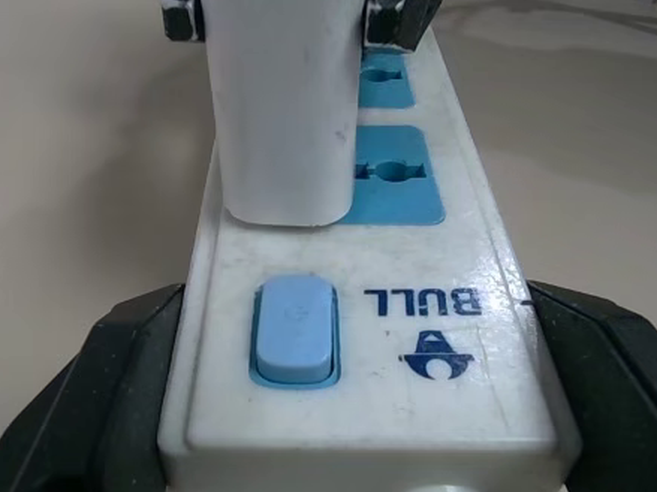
- Which one's nearer, the point at column 315, row 386 or the point at column 517, row 33? Answer in JSON.
- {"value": "point at column 315, row 386"}
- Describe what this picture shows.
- A white power strip with blue sockets and a blue switch lies between black gripper fingers, with a smooth white object standing over its sockets.
- Which lies at the greater depth: the point at column 101, row 154 or the point at column 279, row 57? Answer in JSON.
- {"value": "point at column 101, row 154"}
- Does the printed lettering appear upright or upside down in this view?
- Upside down
